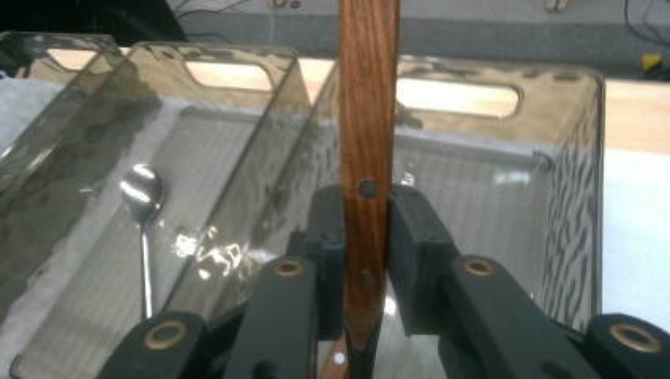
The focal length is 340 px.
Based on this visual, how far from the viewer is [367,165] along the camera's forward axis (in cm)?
8.4

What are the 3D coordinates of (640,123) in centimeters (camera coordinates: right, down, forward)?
(23.1, -4.9, 25.7)

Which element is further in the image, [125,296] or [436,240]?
[125,296]

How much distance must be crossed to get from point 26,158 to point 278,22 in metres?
1.527

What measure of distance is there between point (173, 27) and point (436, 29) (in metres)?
1.065

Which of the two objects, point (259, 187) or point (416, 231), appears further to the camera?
point (259, 187)

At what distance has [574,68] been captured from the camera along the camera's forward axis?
0.197 metres

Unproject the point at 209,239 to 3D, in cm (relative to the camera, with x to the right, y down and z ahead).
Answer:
(-6.7, 2.7, 18.3)

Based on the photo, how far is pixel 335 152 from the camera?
259 mm

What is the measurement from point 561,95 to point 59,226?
14.24 inches

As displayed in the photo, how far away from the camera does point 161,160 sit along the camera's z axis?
1.046 feet

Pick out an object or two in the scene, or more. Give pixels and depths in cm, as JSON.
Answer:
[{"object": "handle", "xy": [367, 158], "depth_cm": 8.4}]

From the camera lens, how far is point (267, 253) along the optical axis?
0.628 ft

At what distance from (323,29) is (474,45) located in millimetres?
634

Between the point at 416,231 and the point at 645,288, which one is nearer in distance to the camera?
the point at 416,231

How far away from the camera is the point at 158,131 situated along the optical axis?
0.333 metres

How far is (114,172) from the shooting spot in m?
0.295

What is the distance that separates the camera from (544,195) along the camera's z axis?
0.239m
